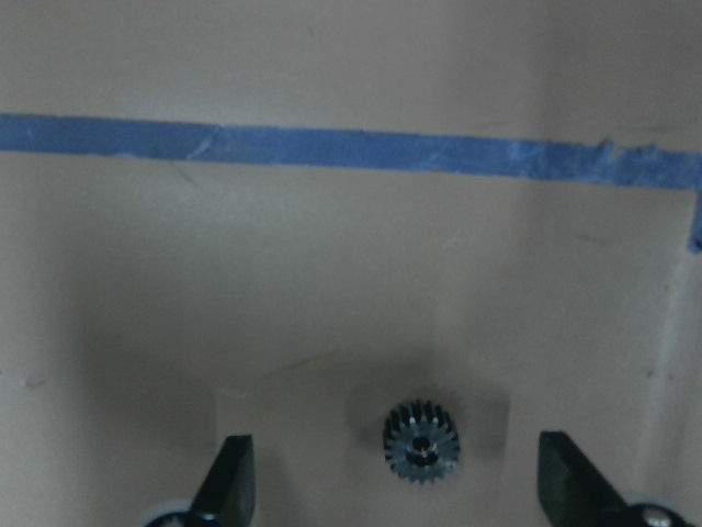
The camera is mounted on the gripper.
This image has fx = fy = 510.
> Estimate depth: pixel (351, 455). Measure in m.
0.156 m
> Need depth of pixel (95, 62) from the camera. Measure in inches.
5.2 in
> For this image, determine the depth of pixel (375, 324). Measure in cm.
14.6 cm
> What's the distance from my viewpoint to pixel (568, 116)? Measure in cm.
13.3 cm
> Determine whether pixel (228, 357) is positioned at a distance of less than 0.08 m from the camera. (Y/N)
N
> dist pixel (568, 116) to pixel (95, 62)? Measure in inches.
4.9 in
